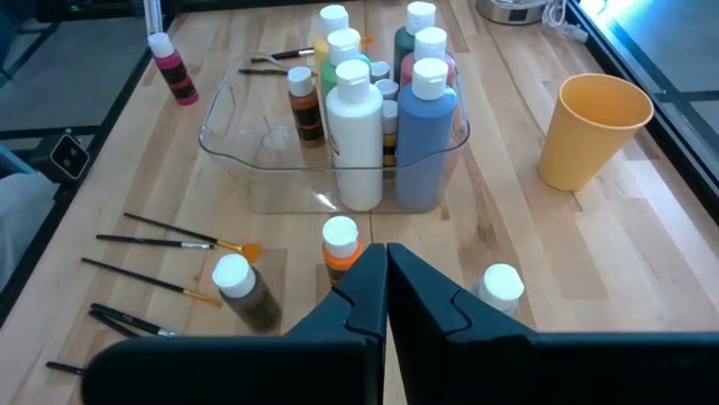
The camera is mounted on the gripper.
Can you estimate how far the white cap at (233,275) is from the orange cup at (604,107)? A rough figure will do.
About 39cm.

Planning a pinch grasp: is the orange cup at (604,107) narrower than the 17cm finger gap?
Yes.

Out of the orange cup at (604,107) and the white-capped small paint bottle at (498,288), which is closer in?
The white-capped small paint bottle.

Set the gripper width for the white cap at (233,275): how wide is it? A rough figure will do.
About 3cm.

